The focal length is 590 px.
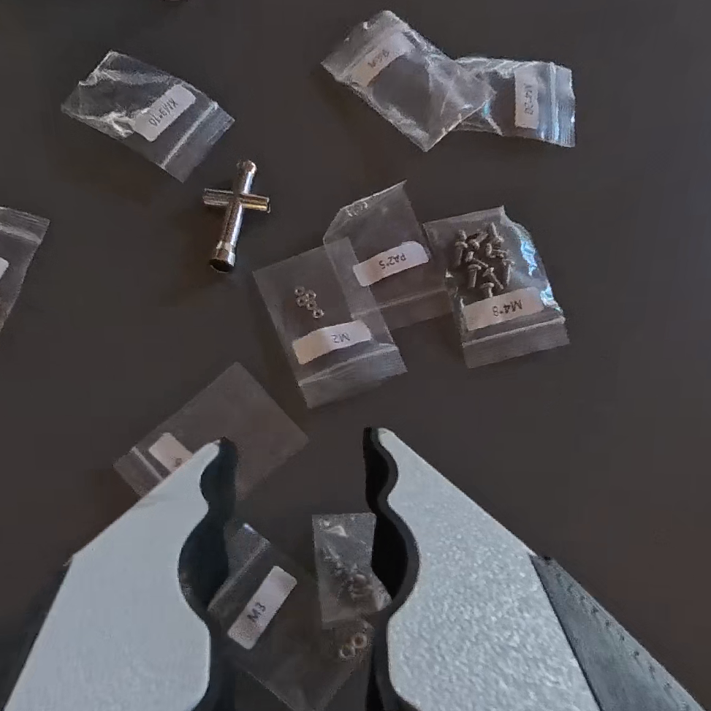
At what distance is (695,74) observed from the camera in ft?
1.00

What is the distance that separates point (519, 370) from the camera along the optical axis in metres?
0.24

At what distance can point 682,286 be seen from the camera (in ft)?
0.86

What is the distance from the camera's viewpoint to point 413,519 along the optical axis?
101mm

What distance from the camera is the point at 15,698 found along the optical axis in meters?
0.06

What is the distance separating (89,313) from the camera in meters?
0.23

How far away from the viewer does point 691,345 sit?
9.97 inches

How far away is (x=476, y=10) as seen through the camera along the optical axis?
306 mm
